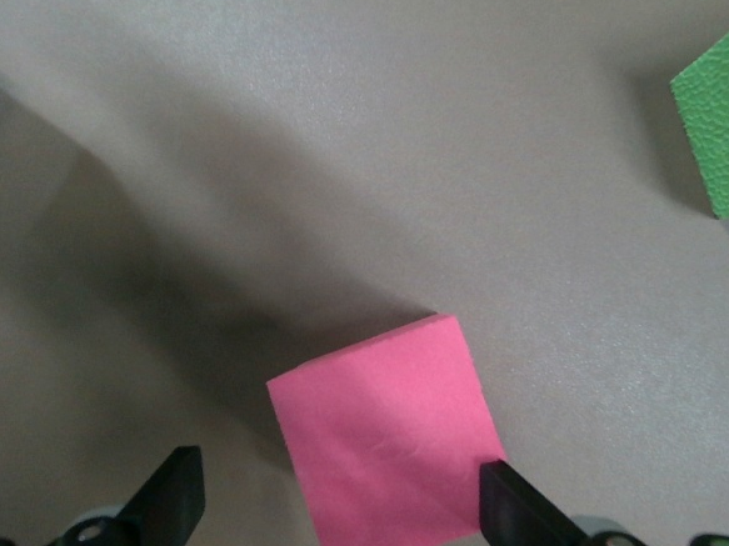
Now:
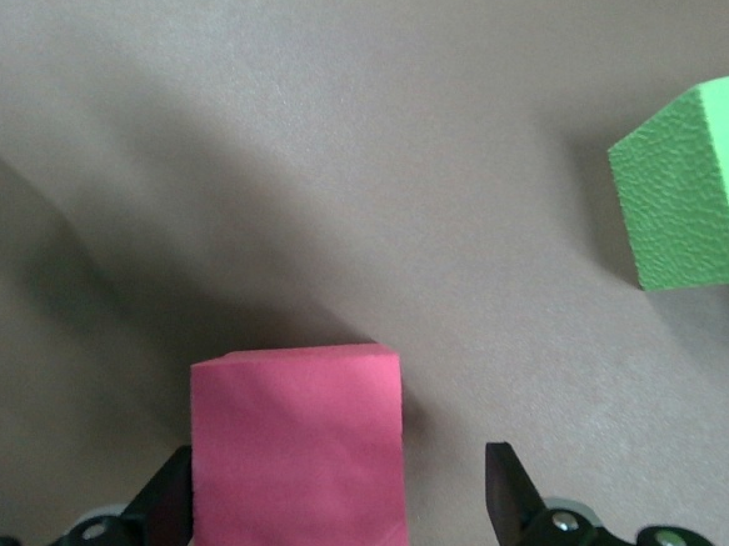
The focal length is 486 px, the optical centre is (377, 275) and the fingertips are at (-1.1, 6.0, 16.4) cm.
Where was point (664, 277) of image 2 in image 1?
out of view
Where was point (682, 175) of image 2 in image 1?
out of view
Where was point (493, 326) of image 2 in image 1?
[566, 269]
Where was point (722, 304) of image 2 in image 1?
out of view
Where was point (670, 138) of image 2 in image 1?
out of view
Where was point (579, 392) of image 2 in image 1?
[660, 326]
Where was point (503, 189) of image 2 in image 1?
[564, 130]
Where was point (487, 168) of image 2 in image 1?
[544, 113]
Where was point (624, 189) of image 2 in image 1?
[692, 118]
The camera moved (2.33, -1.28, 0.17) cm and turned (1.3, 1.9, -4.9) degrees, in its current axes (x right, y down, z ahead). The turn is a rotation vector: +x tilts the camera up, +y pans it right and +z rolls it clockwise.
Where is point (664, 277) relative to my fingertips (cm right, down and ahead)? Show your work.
In image 1: out of view, so can't triangulate
Depth ≈ 17.7 cm
Right of the camera ≈ 10.6 cm
Down from the camera ≈ 0.1 cm
Offset = (right, down, depth) - fingertips = (10.6, 0.1, 17.7) - (-1.1, 6.0, 16.4) = (11.7, -5.9, 1.3) cm
Between the fingers? no
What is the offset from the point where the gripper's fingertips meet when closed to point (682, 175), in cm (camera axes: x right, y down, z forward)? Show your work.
In image 1: out of view, so can't triangulate
Depth ≈ 15.5 cm
Right of the camera = (x - centre x) * depth / focal length = (682 - 377) * 15.5 / 486 = 9.7 cm
Down from the camera = (y - centre y) * depth / focal length = (175 - 275) * 15.5 / 486 = -3.2 cm
Offset = (right, down, depth) - fingertips = (9.7, -3.2, 15.5) - (-1.1, 6.0, 16.4) = (10.8, -9.2, -0.9) cm
Between the fingers? no
